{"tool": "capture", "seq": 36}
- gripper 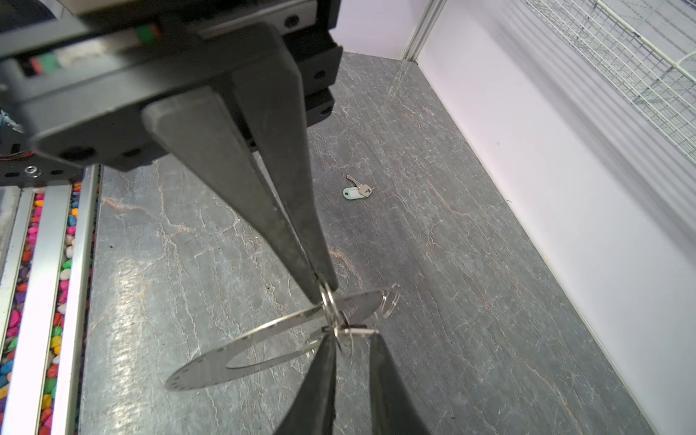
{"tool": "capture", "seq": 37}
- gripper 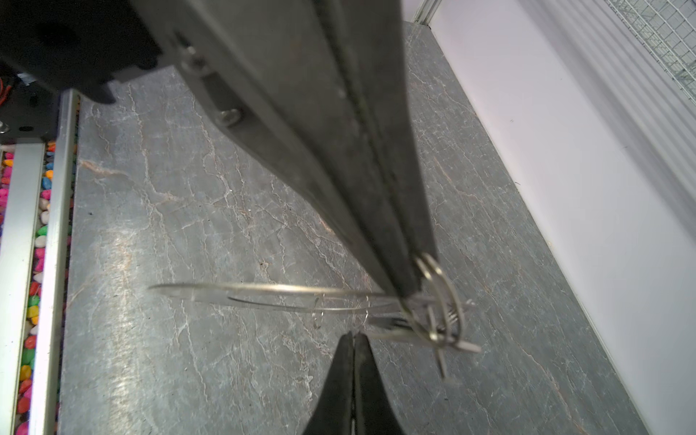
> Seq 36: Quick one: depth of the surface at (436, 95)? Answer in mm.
About 700 millimetres.
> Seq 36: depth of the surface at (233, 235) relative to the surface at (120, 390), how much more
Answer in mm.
About 100 millimetres.
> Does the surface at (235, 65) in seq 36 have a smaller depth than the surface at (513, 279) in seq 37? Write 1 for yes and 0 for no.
1
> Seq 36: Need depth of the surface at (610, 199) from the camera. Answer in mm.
About 437 millimetres.
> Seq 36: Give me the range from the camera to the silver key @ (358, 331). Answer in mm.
About 102 millimetres.
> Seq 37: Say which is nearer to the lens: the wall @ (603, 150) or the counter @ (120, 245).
The counter.
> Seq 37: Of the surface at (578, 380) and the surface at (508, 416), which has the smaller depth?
The surface at (508, 416).
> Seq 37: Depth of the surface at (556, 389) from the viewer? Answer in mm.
About 365 millimetres.
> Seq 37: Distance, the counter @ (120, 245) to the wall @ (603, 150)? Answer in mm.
About 719 millimetres.
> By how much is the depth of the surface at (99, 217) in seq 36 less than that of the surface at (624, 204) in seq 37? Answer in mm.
130 millimetres.
